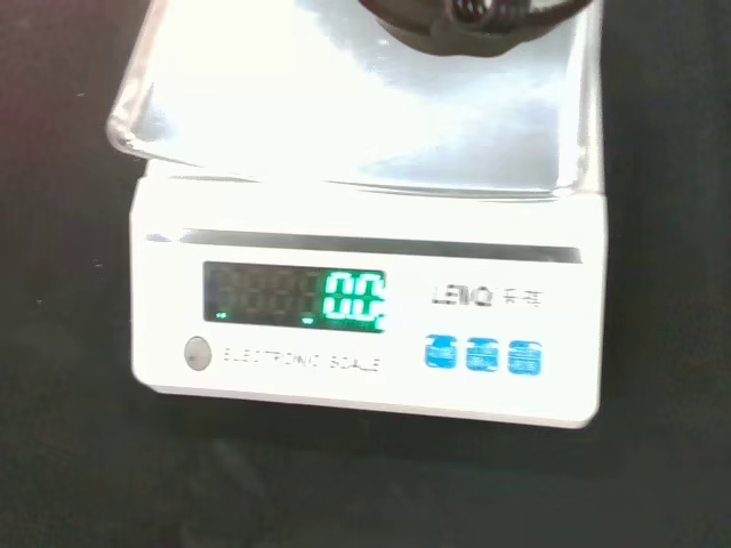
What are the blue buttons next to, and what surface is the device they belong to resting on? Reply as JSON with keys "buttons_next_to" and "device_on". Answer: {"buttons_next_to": "printed label text", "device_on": "dark surface"}
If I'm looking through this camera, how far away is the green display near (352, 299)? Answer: Approximately 278 mm
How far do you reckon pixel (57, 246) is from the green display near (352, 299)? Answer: Approximately 163 mm
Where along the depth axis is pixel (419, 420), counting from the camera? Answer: Approximately 295 mm
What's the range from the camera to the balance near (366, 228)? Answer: Approximately 275 mm
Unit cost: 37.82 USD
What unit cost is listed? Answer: 37.82 USD
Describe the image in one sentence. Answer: A white electronic scale with a shiny metal pan, a lit green readout and three blue buttons sits on a dark surface, with a dark brown object partly visible at the top edge.
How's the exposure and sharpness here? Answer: Overexposed highlights, slightly blurry
